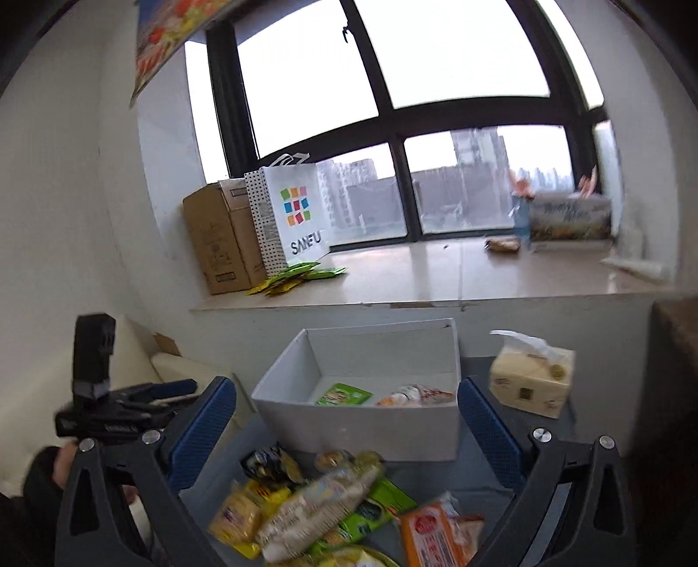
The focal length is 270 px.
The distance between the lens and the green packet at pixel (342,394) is 47.7 centimetres.
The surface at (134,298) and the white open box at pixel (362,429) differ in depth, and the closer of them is the white open box at pixel (362,429).
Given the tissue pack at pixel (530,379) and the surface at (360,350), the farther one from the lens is the surface at (360,350).
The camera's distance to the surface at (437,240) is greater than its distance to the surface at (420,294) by 40.5 centimetres.
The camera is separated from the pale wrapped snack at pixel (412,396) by 33.3 centimetres.
